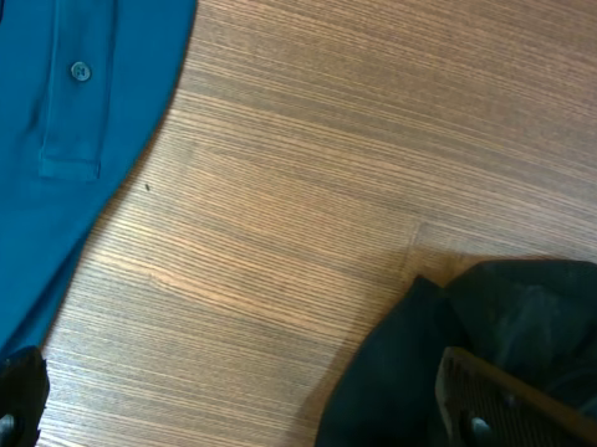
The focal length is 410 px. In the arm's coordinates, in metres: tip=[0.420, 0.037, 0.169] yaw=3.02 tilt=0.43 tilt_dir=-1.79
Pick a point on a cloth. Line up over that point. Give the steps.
Cloth: pixel (581, 339)
Going straight down, the gripper lands at: (231, 267)
Offset right in the picture: about 0.233 m
Offset up in the picture: about -0.046 m
Picture right, in the arm's axes = (cos(yaw), sin(yaw)) = (cos(3.02), sin(3.02)) = (-0.993, 0.121)
Picture up, in the arm's axes = (-sin(yaw), cos(yaw)) = (-0.121, -0.993)
Move = offset right * picture right + offset up * picture up = 0.233 * (-0.993, 0.121) + (-0.046) * (-0.121, -0.993) = (-0.226, 0.074) m
Goal = tip + move = (0.420, 0.037) + (-0.226, 0.074) = (0.194, 0.111) m
Length of the move = sqrt((-0.226)^2 + 0.074^2) = 0.238 m
Lined up before moving (within 0.02 m)? 0.238 >= 0.02, so no
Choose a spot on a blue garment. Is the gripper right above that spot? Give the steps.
Blue garment: pixel (9, 92)
Going straight down, the gripper lands at: (231, 267)
Offset right in the picture: about -0.135 m
Offset up in the picture: about 0.108 m
Picture right, in the arm's axes = (cos(yaw), sin(yaw)) = (cos(3.02), sin(3.02)) = (-0.993, 0.121)
Picture up, in the arm's axes = (-sin(yaw), cos(yaw)) = (-0.121, -0.993)
Move = offset right * picture right + offset up * picture up = -0.135 * (-0.993, 0.121) + 0.108 * (-0.121, -0.993) = (0.121, -0.124) m
Goal = tip + move = (0.420, 0.037) + (0.121, -0.124) = (0.541, -0.087) m
Length of the move = sqrt(0.121^2 + (-0.124)^2) = 0.173 m
Lined up (within 0.02 m)? 0.173 >= 0.02, so no
